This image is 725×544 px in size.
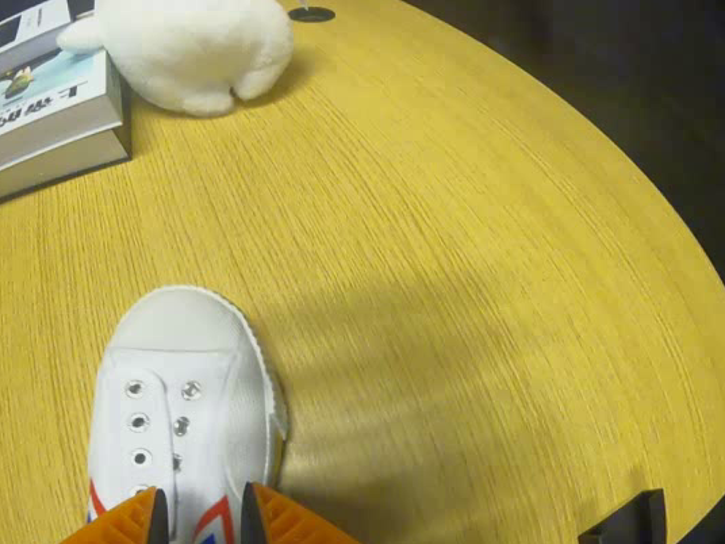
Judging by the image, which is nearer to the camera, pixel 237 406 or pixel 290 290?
pixel 237 406

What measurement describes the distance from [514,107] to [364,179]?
7.36 inches

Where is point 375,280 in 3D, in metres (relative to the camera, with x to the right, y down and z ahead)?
(0.008, 0.006, 0.260)

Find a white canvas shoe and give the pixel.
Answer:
[185,412]

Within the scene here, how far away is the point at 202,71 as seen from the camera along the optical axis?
299 millimetres

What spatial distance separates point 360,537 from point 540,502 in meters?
0.103

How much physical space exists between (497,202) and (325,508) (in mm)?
241

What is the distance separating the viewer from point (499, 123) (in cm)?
34.8

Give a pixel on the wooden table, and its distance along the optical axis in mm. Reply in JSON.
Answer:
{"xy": [470, 263], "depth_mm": 271}

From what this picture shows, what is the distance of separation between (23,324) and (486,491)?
1.008ft

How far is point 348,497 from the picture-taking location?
0.195 meters

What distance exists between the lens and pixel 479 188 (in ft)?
1.000

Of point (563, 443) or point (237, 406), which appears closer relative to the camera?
point (237, 406)

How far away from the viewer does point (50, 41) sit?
29.2cm

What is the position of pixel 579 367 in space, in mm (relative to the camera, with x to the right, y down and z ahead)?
(138, 57, 242)

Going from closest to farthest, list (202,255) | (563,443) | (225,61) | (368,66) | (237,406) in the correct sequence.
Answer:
(237,406)
(563,443)
(202,255)
(225,61)
(368,66)

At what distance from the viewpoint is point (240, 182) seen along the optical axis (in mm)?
296

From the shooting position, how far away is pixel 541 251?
0.282m

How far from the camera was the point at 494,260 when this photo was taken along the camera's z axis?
27.4 centimetres
